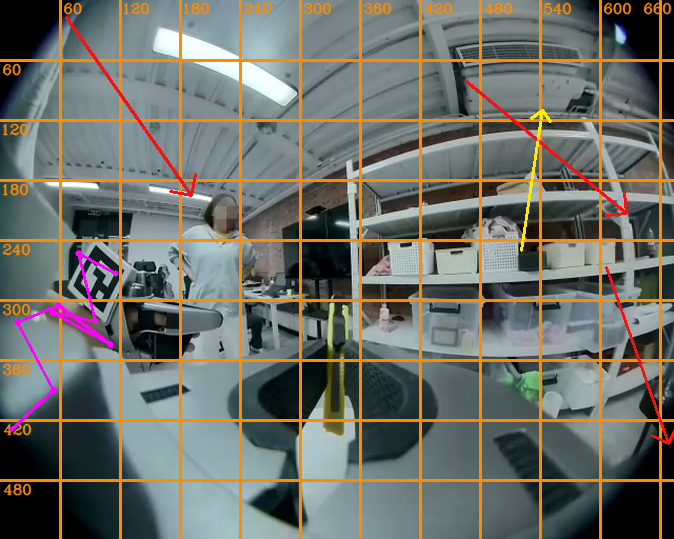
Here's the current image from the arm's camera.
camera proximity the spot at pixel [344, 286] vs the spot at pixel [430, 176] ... The spot at pixel [430, 176].
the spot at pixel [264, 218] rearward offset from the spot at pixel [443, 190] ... 2.12m.
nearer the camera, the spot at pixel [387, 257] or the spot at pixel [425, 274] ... The spot at pixel [425, 274].
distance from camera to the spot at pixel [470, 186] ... 1.15m.
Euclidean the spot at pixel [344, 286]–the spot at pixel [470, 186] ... 1.79m.
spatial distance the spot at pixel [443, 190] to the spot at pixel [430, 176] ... 0.28m.
